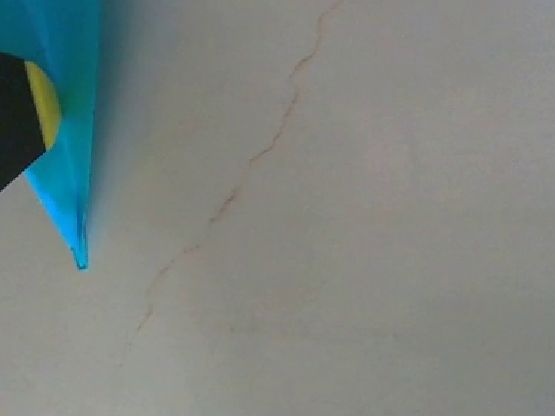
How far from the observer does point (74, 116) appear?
245 millimetres

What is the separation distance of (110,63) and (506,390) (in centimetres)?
20.7

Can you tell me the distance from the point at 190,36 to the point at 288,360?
0.136m

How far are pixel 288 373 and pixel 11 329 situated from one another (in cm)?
16.8

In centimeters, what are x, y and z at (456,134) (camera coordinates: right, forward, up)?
(5.5, 19.2, 2.2)

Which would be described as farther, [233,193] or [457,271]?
[233,193]

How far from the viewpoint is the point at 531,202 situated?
18.1 cm

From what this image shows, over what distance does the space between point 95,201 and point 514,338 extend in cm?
18.2

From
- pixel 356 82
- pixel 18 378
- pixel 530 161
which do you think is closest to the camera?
pixel 530 161

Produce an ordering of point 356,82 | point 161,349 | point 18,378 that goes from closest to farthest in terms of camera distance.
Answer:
point 356,82
point 161,349
point 18,378

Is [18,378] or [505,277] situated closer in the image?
[505,277]

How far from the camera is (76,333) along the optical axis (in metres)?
0.271

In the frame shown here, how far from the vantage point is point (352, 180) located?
0.207m

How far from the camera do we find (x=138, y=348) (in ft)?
0.822

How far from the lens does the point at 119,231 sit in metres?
0.259

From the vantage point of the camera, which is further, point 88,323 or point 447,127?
point 88,323

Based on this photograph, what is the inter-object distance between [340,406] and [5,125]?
0.157 m

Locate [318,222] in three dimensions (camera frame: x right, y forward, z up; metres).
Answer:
(0.014, 0.213, -0.005)

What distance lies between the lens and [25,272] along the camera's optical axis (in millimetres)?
290

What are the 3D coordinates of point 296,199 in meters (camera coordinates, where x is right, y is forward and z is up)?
(0.006, 0.217, 0.003)

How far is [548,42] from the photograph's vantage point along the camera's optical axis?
182 mm

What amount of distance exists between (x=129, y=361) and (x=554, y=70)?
195mm

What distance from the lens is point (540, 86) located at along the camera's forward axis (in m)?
0.182
